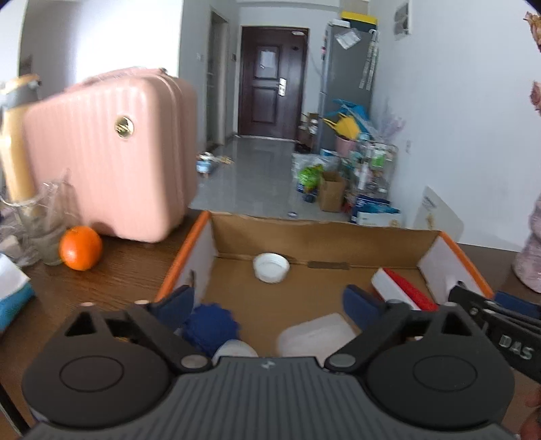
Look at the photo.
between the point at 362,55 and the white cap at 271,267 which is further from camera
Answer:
the point at 362,55
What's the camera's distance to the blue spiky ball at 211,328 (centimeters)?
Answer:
20.4 centimeters
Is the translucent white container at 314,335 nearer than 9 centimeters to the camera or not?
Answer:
no
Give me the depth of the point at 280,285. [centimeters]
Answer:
29.9 centimeters
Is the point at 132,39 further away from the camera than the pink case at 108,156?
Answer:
yes
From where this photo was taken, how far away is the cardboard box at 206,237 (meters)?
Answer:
0.289 meters
